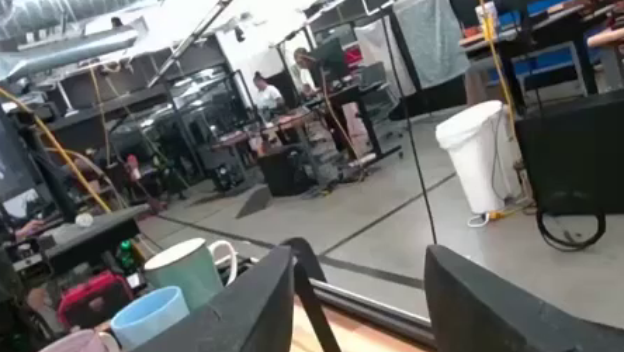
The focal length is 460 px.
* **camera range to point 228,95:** 5.6 metres.
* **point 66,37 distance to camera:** 4.9 metres.
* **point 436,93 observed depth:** 4.9 metres.
